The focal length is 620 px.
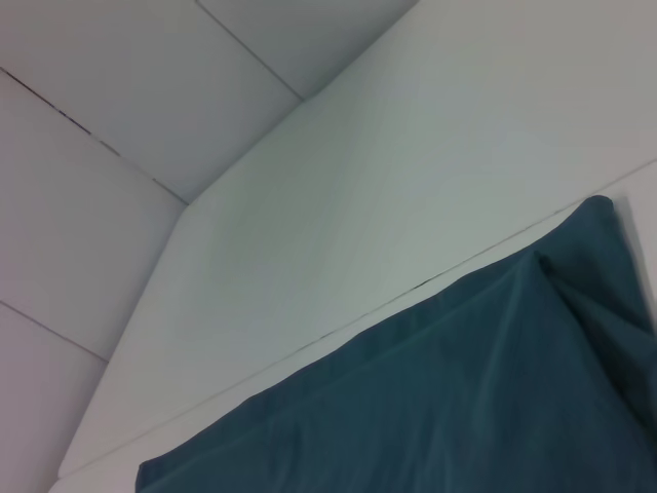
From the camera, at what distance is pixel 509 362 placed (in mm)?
355

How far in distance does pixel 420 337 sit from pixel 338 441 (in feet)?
0.304

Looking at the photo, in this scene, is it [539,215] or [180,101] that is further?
[180,101]

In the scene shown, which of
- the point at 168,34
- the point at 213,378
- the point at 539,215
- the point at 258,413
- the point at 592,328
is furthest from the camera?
the point at 168,34

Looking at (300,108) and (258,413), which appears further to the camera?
(300,108)

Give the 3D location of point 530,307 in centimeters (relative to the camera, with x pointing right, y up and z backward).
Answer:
(11.3, -3.4, -36.2)

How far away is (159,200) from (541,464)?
3.552 feet

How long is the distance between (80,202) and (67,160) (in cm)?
8.4

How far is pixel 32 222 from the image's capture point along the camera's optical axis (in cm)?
107.8

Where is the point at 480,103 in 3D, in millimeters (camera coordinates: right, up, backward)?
(134, 134, -576)

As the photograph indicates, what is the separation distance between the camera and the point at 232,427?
1.857 feet

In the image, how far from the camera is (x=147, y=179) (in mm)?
1259

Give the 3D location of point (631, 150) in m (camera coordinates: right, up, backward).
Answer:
(0.183, 0.060, -0.387)

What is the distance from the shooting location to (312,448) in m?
0.455

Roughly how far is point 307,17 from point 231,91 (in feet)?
0.651

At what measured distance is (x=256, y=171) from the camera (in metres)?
1.045

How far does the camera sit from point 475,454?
33.8 cm

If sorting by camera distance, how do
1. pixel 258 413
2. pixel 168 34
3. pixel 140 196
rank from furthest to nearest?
pixel 140 196
pixel 168 34
pixel 258 413

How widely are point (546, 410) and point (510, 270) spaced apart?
4.23 inches

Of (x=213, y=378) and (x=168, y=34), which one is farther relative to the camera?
(x=168, y=34)

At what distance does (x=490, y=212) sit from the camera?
0.462 metres

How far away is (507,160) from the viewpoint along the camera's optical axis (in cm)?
48.4

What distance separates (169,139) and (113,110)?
10.9 cm
